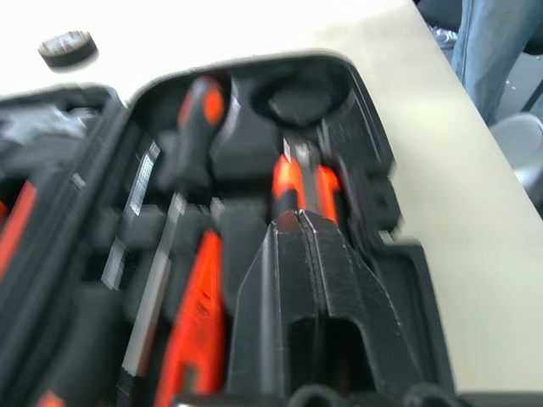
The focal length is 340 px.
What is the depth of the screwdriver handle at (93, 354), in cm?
11.5
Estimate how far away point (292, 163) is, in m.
0.14
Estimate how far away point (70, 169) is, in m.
0.18
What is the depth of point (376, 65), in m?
0.24
